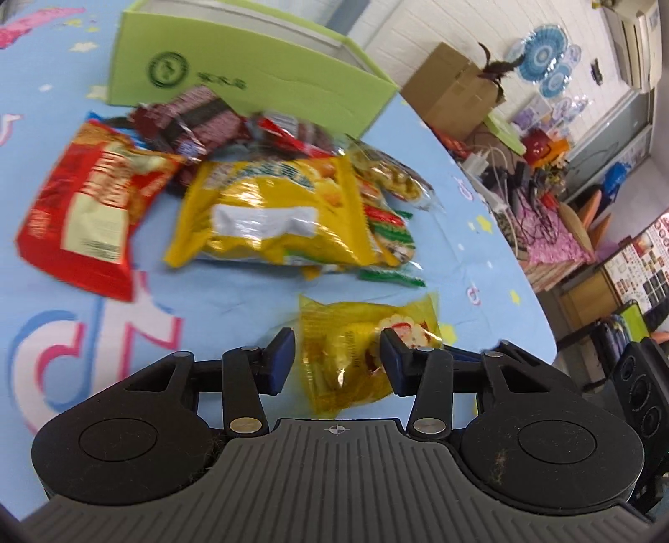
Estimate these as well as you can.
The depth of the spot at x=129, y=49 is 15.8 centimeters.
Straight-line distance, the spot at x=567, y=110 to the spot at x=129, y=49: 191.4 centimeters.
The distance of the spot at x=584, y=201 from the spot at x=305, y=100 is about 308.5 centimeters.
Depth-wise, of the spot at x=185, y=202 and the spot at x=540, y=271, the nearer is the spot at x=185, y=202.
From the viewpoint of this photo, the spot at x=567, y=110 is 124.3 centimeters away.
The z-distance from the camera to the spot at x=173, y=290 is 15.6 centimeters.
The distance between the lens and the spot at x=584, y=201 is 225.3 centimeters.
